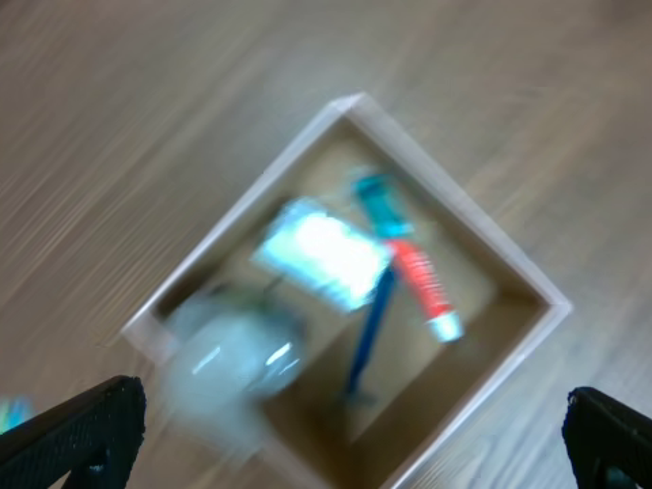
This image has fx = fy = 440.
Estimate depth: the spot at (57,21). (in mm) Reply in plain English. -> The photo places the spot at (57,21) at a depth of 365 mm.
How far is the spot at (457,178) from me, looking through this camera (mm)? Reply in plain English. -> From the lens, the spot at (457,178) is about 362 mm away.
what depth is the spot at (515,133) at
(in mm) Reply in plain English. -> The z-distance from the camera to the spot at (515,133) is 361 mm.
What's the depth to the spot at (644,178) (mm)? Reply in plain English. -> Relative to the camera, the spot at (644,178) sits at a depth of 360 mm.
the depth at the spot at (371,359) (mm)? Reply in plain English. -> In this image, the depth of the spot at (371,359) is roughly 366 mm.
